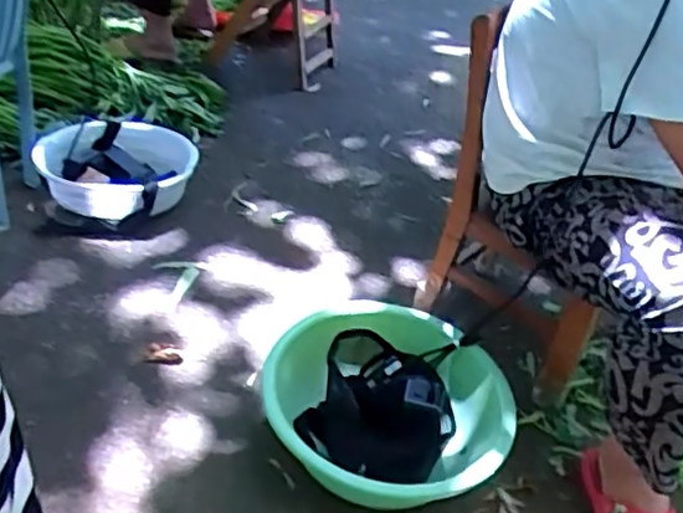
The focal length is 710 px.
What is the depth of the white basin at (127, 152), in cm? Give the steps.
Edge pixels: (31, 158), (198, 164)
Physical size: about 35.6 cm
Size in the image = sqrt((198 - 31)^2 + (164 - 158)^2) = 167 px
Depth = focal length * physical size / size in the image = 710 * 35.6 / 167 = 151.4 cm
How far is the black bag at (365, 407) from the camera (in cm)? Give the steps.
Edge pixels: (327, 369), (455, 431)
Physical size: about 20.8 cm
Size in the image = sqrt((455 - 327)^2 + (431 - 369)^2) = 142 px
Depth = focal length * physical size / size in the image = 710 * 20.8 / 142 = 104.0 cm
